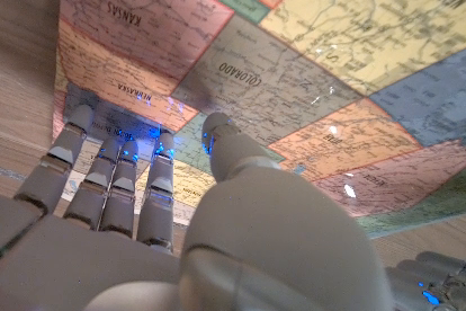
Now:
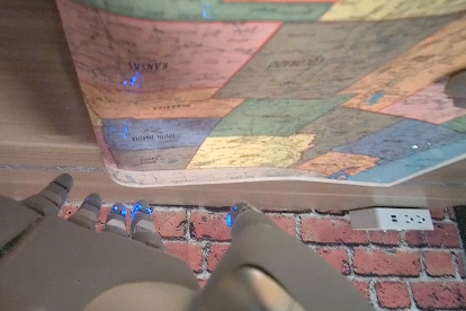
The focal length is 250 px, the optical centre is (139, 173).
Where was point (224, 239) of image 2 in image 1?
hidden
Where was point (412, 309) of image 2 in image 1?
out of view
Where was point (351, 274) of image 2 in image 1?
out of view
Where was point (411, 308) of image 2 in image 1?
out of view
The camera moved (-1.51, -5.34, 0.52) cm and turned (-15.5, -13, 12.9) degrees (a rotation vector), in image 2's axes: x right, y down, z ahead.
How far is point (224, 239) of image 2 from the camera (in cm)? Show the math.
Match in image 1: hidden, so can't triangulate
Depth ~ 60.3 cm
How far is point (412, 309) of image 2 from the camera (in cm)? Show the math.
Match in image 1: out of view, so can't triangulate
Depth ~ 62.0 cm
